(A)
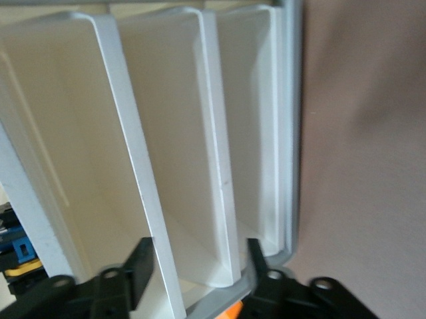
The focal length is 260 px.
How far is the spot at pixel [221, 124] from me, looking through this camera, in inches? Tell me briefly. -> The camera is 7.9 in from the spot at pixel [221, 124].
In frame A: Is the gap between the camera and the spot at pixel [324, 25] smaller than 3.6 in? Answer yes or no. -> no
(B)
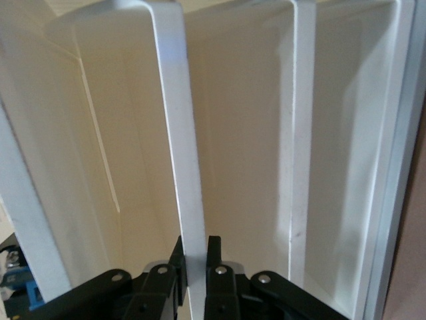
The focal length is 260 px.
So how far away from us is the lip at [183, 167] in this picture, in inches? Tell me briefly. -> Roughly 4.7 in from the viewpoint.
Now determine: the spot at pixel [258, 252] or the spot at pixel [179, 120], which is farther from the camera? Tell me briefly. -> That would be the spot at pixel [258, 252].
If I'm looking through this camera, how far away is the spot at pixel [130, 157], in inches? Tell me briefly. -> Roughly 16.5 in.
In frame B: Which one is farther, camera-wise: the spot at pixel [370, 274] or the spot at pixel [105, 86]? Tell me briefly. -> That's the spot at pixel [105, 86].
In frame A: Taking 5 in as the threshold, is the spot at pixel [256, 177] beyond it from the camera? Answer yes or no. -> yes
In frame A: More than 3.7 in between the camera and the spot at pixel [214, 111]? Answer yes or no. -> yes
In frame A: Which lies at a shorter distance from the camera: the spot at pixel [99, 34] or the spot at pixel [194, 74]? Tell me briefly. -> The spot at pixel [99, 34] is in front.
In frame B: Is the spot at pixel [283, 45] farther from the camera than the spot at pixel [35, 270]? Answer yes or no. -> yes
